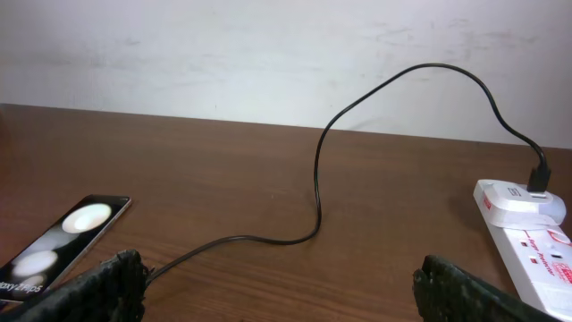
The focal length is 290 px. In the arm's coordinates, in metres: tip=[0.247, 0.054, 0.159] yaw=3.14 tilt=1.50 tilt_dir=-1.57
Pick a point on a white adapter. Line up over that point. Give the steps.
White adapter: pixel (523, 215)
Going straight down, the gripper lands: below the image
Error right in the image ≈ 0.249 m
Error up in the image ≈ 0.172 m
Image right, in the arm's axes = (cos(yaw), sin(yaw)) = (cos(3.14), sin(3.14)) = (-1.000, 0.002)
Image up, in the arm's axes = (-sin(yaw), cos(yaw)) = (-0.002, -1.000)
Move = error right * image right + error up * image up = 0.249 * (-1.000, 0.002) + 0.172 * (-0.002, -1.000) = (-0.249, -0.172) m
Goal = tip + move = (0.247, 0.054) + (-0.249, -0.172) = (-0.002, -0.118) m
Distance to move = sqrt((-0.249)^2 + (-0.172)^2) = 0.303 m
Already lined up (within 0.02 m)? 0.303 >= 0.02, so no
